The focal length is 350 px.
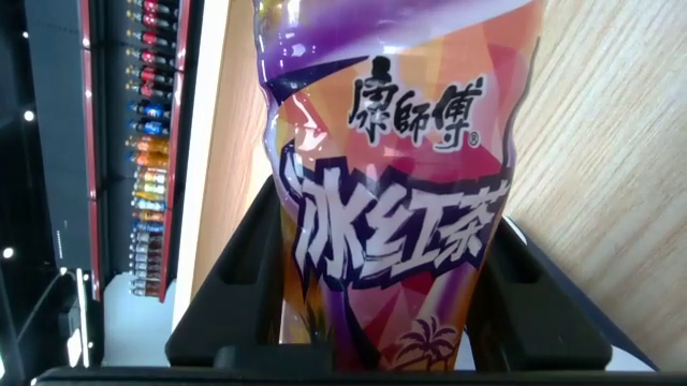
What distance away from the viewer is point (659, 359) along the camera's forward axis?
14.7 centimetres

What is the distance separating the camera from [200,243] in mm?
207

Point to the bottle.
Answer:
[397, 193]
